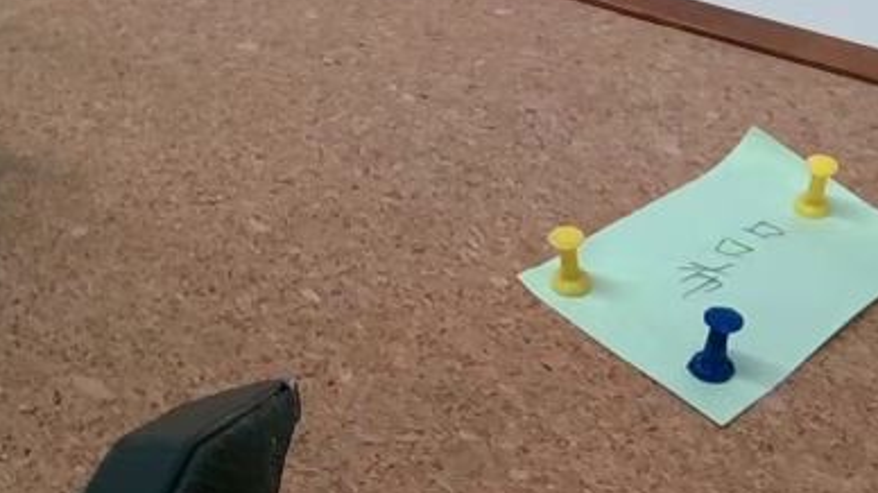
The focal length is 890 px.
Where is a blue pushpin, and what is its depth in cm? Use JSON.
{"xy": [711, 365], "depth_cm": 15.3}
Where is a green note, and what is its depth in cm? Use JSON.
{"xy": [720, 240], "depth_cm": 18.2}
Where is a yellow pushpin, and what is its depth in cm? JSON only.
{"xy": [811, 202], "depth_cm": 19.1}
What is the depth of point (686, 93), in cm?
23.0
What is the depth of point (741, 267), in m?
0.176
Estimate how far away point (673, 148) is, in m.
0.210
